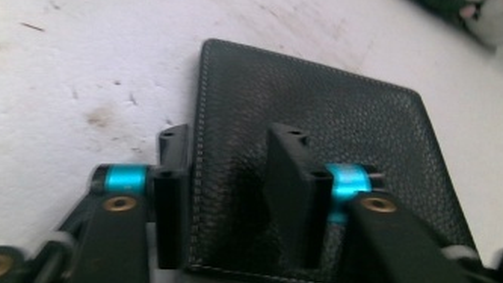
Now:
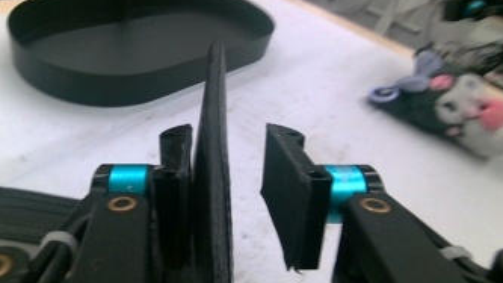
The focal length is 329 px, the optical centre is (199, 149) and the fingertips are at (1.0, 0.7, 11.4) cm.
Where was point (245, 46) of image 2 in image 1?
out of view
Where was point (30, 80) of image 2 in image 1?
out of view
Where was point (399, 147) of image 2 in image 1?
[403, 28]
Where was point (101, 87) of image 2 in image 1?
out of view
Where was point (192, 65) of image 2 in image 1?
out of view
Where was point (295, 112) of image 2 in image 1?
out of view
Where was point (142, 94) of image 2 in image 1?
out of view
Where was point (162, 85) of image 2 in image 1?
out of view
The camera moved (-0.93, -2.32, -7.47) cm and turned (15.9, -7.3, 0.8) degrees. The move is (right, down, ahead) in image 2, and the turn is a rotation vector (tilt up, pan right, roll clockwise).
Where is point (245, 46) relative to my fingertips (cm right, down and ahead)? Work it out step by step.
Same point in image 1: out of view, so can't triangulate
Depth ≈ 33.3 cm
Right of the camera = (x - centre x) · depth / focal length = (245 - 199) · 33.3 / 329 = 4.7 cm
Down from the camera = (y - centre y) · depth / focal length = (46 - 149) · 33.3 / 329 = -10.4 cm
Offset = (right, down, depth) - fingertips = (4.7, -10.4, 33.3) - (1.0, 0.7, 11.4) = (3.7, -11.1, 21.9) cm
Is that point where the fingertips would close? no
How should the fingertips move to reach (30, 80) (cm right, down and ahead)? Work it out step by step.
Same point in image 1: out of view, so can't triangulate
Depth ≈ 25.6 cm
Right of the camera = (x - centre x) · depth / focal length = (30 - 199) · 25.6 / 329 = -13.2 cm
Down from the camera = (y - centre y) · depth / focal length = (80 - 149) · 25.6 / 329 = -5.4 cm
Offset = (right, down, depth) - fingertips = (-13.2, -5.4, 25.6) - (1.0, 0.7, 11.4) = (-14.2, -6.1, 14.2) cm
Is that point where the fingertips would close? no
